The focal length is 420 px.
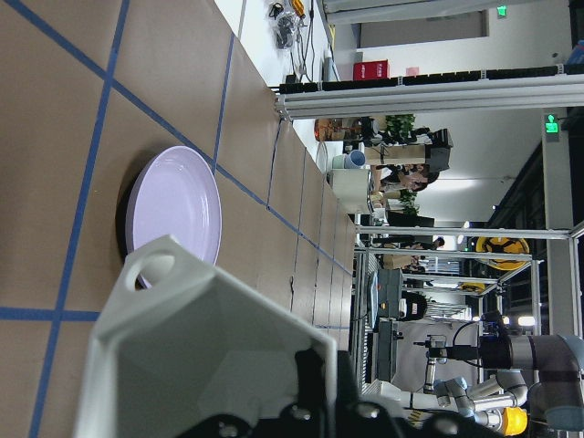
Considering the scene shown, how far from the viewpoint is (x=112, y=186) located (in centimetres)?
44.3

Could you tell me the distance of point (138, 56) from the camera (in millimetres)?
477

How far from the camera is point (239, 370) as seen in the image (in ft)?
0.547

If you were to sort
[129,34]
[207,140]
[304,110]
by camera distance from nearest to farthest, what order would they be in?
[129,34] < [207,140] < [304,110]

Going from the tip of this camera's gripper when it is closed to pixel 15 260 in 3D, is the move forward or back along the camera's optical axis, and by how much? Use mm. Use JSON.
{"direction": "forward", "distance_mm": 178}

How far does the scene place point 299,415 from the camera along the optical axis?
0.110m

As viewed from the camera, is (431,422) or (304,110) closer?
(431,422)

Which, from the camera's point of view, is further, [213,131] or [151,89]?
[213,131]

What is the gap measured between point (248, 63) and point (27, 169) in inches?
19.91

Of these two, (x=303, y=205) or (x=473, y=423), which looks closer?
(x=473, y=423)

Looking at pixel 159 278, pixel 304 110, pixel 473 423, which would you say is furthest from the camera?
pixel 304 110

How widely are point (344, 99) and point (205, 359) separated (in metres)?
0.748

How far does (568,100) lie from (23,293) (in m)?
0.827

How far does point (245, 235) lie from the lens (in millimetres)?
779

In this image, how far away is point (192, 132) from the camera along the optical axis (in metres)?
0.592

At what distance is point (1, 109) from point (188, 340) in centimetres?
27.2

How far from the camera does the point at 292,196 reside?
104.5 cm

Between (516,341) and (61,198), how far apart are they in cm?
91.8

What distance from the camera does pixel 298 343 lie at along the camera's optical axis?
16.0 centimetres

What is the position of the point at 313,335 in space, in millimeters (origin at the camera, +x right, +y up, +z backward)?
(6, -43, -155)

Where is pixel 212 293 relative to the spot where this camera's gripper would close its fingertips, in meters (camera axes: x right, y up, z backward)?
(-0.047, 0.027, -0.018)

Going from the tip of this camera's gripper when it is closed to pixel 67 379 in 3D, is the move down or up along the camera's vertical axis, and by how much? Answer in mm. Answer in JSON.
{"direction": "down", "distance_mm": 91}

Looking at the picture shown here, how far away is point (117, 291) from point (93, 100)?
0.292 meters

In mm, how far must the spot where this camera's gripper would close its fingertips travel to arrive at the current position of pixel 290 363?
14

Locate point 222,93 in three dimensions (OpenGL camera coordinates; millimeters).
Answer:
(-118, 200, -675)

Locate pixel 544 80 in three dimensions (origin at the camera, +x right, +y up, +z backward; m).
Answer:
(0.421, 0.233, -0.713)

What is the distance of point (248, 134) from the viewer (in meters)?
0.779
